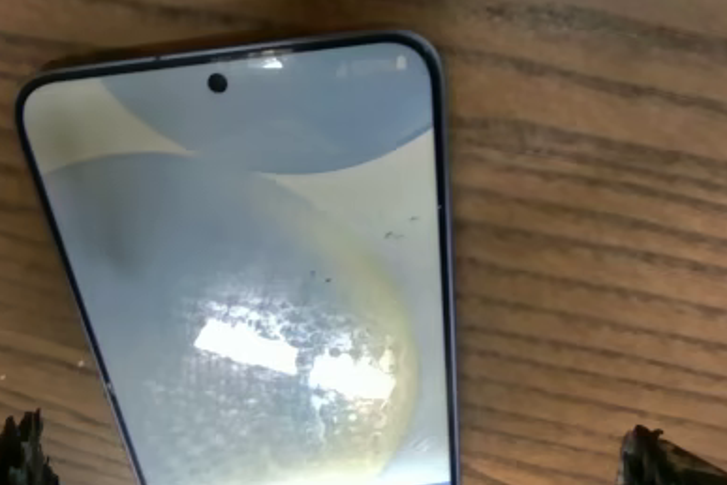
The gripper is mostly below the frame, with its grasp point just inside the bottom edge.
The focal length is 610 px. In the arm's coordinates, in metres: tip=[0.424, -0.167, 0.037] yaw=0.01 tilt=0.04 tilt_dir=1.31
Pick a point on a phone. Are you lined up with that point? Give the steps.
Phone: at (237, 162)
Going straight down, the gripper lands at: (332, 345)
Offset right in the image ≈ -0.018 m
Offset up in the image ≈ 0.038 m
Image right, in the arm's axes = (cos(yaw), sin(yaw)) = (cos(0.01), sin(0.01)) = (1.000, 0.010)
Image up, in the arm's axes = (-sin(yaw), cos(yaw)) = (-0.010, 1.000)
Move = offset right × image right + offset up × image up = -0.018 × (1.000, 0.010) + 0.038 × (-0.010, 1.000) = (-0.018, 0.038) m
Goal = tip + move = (0.424, -0.167) + (-0.018, 0.038) = (0.406, -0.129) m
Length of the move = √((-0.018)² + 0.038²) = 0.042 m
Lined up (within 0.02 m)? 0.042 ≥ 0.02, so no
